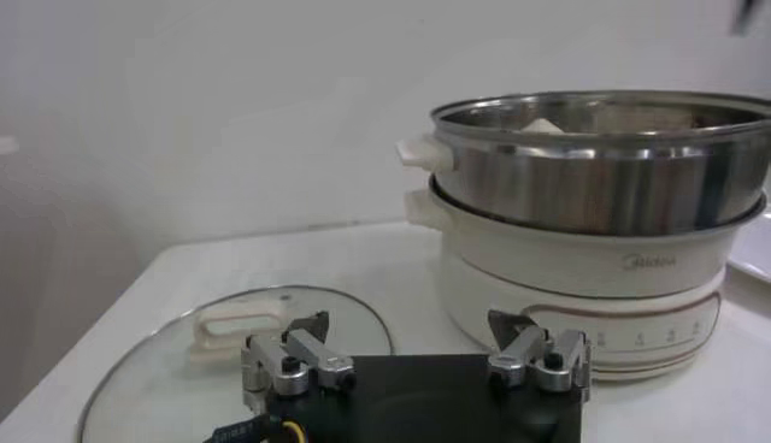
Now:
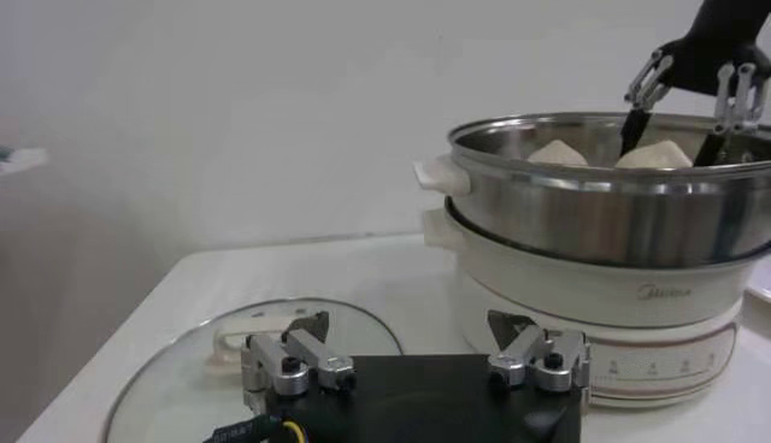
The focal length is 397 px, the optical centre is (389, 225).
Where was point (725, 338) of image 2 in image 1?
[709, 307]
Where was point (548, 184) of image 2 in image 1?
[533, 154]
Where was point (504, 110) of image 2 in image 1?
[485, 92]
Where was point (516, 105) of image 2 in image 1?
[499, 88]
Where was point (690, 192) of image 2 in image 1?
[673, 156]
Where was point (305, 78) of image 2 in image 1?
[285, 63]
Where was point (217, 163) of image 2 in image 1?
[197, 152]
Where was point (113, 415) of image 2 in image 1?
[91, 408]
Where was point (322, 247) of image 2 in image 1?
[307, 236]
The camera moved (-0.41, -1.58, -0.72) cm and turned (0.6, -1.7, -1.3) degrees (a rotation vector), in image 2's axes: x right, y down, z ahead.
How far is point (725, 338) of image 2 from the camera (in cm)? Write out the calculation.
Same point in image 1: (709, 307)
Lens distortion: small
With the camera's turn undone = (709, 307) rotated by (-0.6, 1.7, 1.3) degrees = (728, 321)
Disparity in y = 321 − 338 = -17 px
Pixels from centre = 321 − 225 = 96 px
Depth = (focal length × move down − pixels from centre × move ahead) / disparity = (397 × (-1.58) − 96 × (-0.72)) / (-17) = (-627.26 − (-69.12)) / (-17) = -558.14 / (-17) = 32.8 cm
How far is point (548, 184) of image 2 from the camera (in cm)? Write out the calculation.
Same point in image 1: (533, 154)
Lens distortion: small
With the camera's turn undone = (533, 154) rotated by (-0.6, 1.7, 1.3) degrees = (548, 161)
Disparity in y = 161 − 184 = -23 px
Pixels from centre = 161 − 225 = -64 px
Depth = (focal length × move down − pixels from centre × move ahead) / disparity = (397 × (-1.58) − (-64) × (-0.72)) / (-23) = (-627.26 − 46.08) / (-23) = -673.34 / (-23) = 29.3 cm
